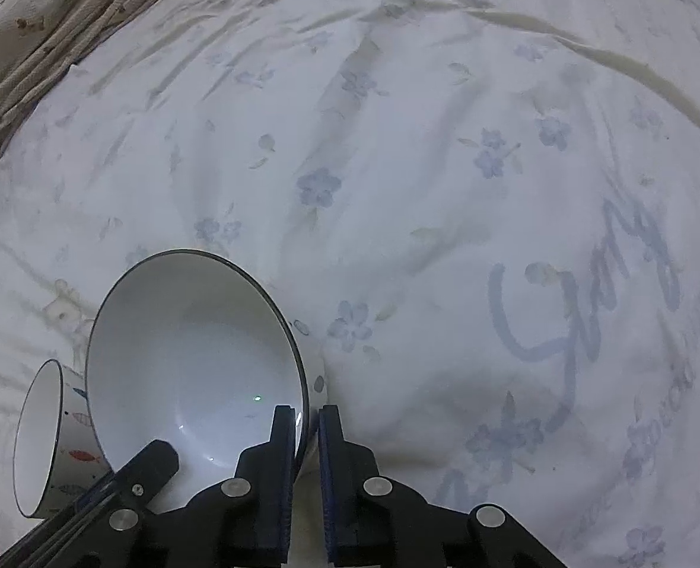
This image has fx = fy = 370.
viewer distance to the wide bowl located at x=196, y=357 ... 15.3 cm
the small bowl located at x=42, y=439 camera depth ... 17.6 cm
the spot at pixel x=483, y=417 camera depth ... 12.4 cm
less depth (the spot at pixel x=575, y=369 vs the spot at pixel x=27, y=152) ... The spot at pixel x=575, y=369
camera range to the spot at pixel x=320, y=509 ... 13.8 cm
